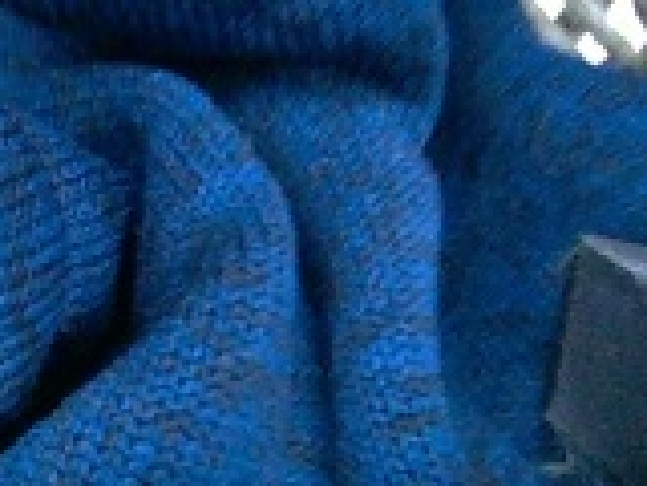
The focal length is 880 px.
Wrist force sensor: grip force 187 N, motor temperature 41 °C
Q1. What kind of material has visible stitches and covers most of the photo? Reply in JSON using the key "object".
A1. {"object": "knitted fabric"}

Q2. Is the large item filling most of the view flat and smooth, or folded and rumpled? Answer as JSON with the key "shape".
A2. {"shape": "folded and rumpled"}

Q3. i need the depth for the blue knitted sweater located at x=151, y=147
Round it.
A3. About 8 cm.

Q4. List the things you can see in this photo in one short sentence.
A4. There is a blue knitted garment, a dark grey angular piece at the right edge, and a bright white and dark patterned patch in the top right corner.

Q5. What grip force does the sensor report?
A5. 187 N

